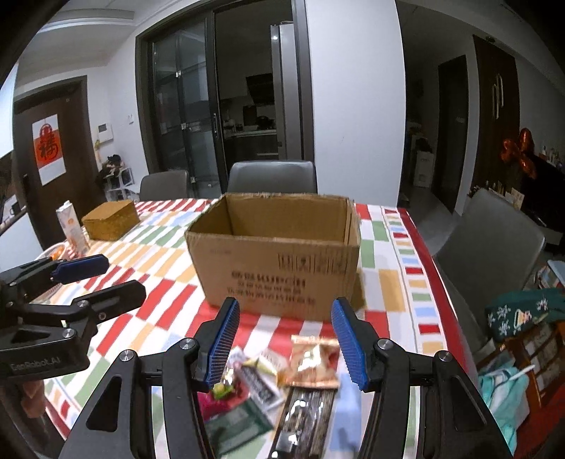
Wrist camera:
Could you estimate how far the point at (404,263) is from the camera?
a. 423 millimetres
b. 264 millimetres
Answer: a. 423 millimetres
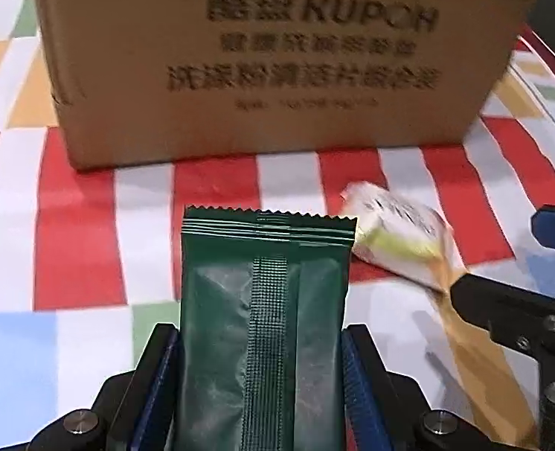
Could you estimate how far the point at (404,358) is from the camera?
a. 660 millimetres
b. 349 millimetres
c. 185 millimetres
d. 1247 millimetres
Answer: c. 185 millimetres
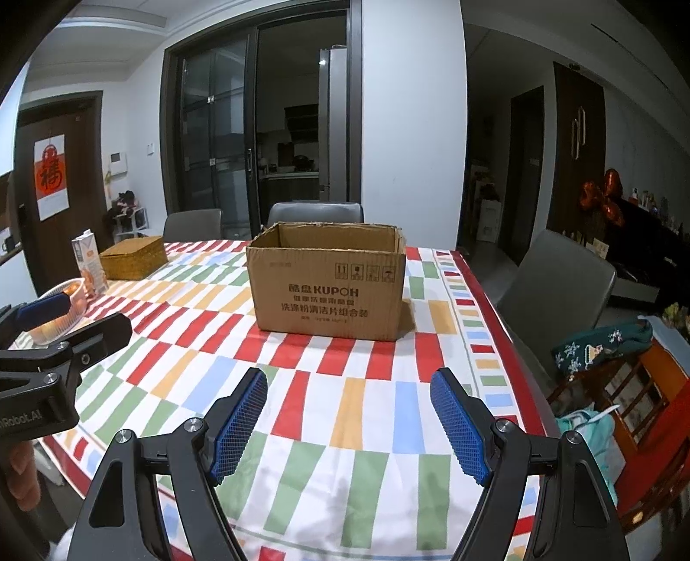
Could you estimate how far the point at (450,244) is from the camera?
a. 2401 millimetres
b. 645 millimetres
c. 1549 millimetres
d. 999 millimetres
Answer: c. 1549 millimetres
